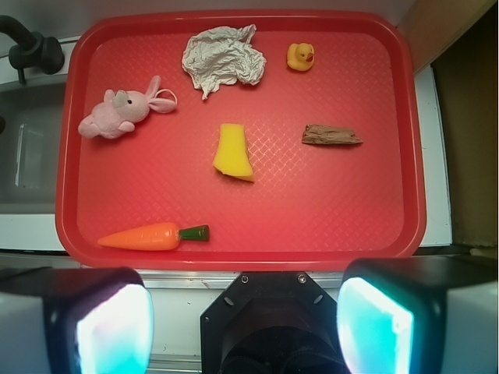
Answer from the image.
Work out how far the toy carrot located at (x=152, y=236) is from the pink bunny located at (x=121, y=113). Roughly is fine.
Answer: 14 centimeters.
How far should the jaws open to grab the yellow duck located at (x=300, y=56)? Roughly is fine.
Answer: 3 centimeters.
